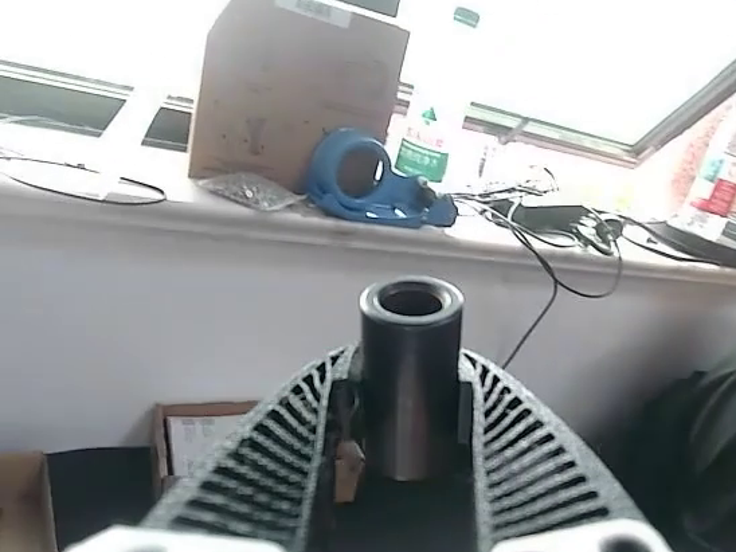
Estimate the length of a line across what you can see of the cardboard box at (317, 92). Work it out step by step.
Real size ≈ 19.4 cm
Edge pixels: (204, 72), (394, 107)
Apparent size = √((394 − 204)² + (107 − 72)²) = 193 px
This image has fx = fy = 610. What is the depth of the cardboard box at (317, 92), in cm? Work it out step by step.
Distance = focal length × real size ÷ apparent size = 610 × 19.4 ÷ 193 = 61.3 cm
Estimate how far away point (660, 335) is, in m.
0.918
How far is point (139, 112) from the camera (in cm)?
58.9
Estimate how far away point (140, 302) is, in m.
0.576
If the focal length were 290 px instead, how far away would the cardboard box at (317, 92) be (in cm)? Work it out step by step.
Distance = focal length × real size ÷ apparent size = 290 × 19.4 ÷ 193 = 29.2 cm
